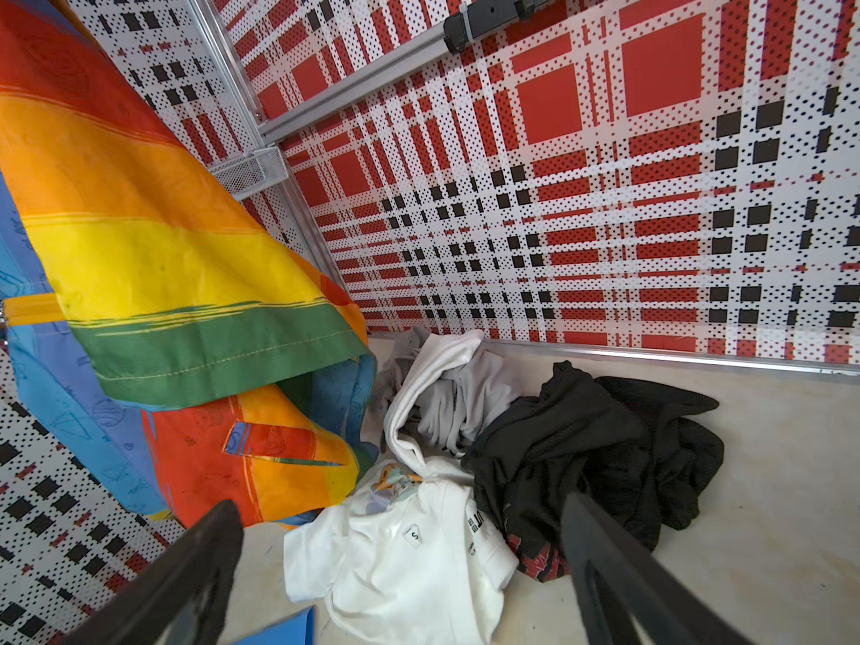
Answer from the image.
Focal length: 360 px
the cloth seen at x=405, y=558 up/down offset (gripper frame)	Down 28.6 cm.
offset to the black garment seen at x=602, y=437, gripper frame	Right 19.1 cm, down 16.5 cm and forward 19.6 cm.
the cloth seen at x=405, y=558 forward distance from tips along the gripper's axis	16.4 cm.
